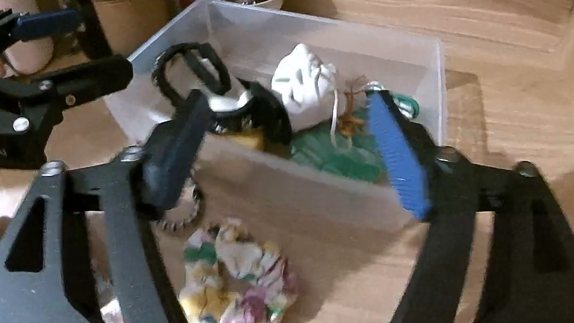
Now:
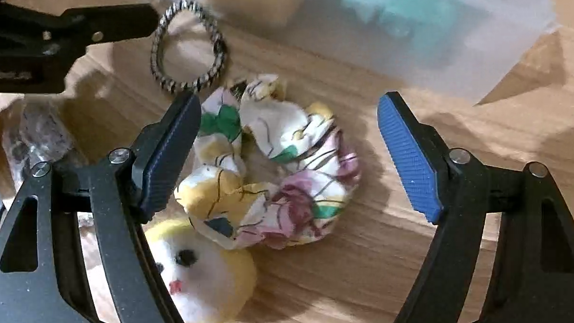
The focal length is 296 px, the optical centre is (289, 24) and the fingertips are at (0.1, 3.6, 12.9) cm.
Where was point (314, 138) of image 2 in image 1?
[267, 267]
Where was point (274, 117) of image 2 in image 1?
[239, 253]
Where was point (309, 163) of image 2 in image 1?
[264, 282]
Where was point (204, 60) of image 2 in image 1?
[186, 204]
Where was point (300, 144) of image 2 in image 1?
[257, 271]
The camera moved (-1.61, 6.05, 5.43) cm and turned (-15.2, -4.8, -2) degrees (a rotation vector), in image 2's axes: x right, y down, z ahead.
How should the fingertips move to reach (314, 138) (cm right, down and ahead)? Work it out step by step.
Match in image 1: (267, 267)
Lens distortion: too large to triangulate
Depth by eye ≈ 11.6 cm
Right of the camera ≈ 1.0 cm
Down from the camera ≈ 4.8 cm
Offset = (right, down, depth) - fingertips = (1.0, 4.8, 11.6) - (0.1, 3.6, 12.9) = (0.9, 1.2, -1.3) cm
Between the fingers? yes
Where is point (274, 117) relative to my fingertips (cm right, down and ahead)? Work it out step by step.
Match in image 1: (239, 253)
Lens distortion: too large to triangulate
Depth by eye ≈ 12.5 cm
Right of the camera ≈ -0.7 cm
Down from the camera ≈ 4.1 cm
Offset = (right, down, depth) - fingertips = (-0.7, 4.1, 12.5) - (0.1, 3.6, 12.9) = (-0.8, 0.5, -0.4) cm
Between the fingers? yes
